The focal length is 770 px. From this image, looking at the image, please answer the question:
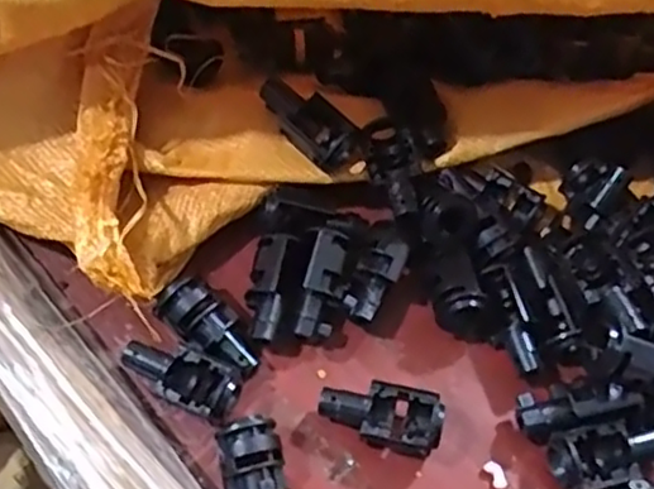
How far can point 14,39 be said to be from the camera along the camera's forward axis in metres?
0.330

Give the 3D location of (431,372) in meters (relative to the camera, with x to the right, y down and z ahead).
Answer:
(0.049, 0.060, 0.360)

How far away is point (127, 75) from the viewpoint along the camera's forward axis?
1.232ft

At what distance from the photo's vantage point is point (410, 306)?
14.77 inches

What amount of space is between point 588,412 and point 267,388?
141 millimetres

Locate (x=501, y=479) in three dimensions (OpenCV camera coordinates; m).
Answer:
(0.076, 0.102, 0.332)

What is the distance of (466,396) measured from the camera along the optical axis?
35.4cm

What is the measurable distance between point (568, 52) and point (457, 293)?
153mm

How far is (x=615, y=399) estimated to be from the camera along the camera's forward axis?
33.1 centimetres

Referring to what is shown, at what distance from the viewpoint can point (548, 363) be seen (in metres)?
0.348

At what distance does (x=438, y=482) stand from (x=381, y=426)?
35 mm

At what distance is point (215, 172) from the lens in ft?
1.236

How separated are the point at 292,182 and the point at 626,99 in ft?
0.566

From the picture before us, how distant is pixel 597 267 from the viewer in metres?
0.356

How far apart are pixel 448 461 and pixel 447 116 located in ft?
0.567

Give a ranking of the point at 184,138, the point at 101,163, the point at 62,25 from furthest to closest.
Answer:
the point at 184,138, the point at 101,163, the point at 62,25

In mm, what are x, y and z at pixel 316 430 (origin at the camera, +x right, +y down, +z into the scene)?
(-5, 84, 345)

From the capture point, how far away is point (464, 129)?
39.3cm

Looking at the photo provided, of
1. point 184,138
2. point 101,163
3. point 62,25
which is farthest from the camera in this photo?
point 184,138

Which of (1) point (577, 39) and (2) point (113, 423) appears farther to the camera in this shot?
(1) point (577, 39)

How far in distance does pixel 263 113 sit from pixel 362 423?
0.541ft

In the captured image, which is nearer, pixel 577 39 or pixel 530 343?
pixel 530 343

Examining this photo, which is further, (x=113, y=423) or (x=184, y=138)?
(x=184, y=138)
